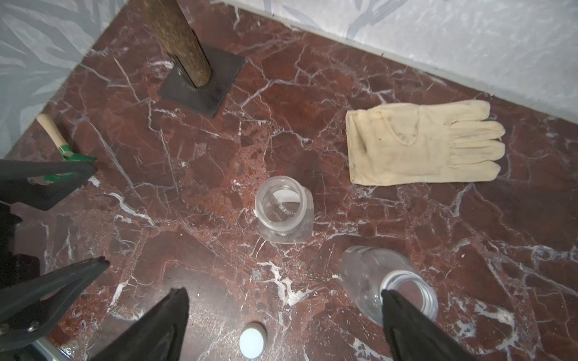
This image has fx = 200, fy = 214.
Query: Suppose someone stood far beyond both objects, looking straight back toward the camera. Which would be farther from them, the bottle at (376, 269) or the white cap at (253, 337)?
Result: The bottle
Query: Suppose the lens is sharp at the distance of the bottle at (376, 269). Is the white cap at (253, 337) blurry from being in front of the focus or behind the focus?
Result: Behind the focus
Query: Which side of the white cap at (253, 337) needs a block so the bottle at (376, 269) can't slide sideways into it, left or right, from the camera's view?
Result: Right
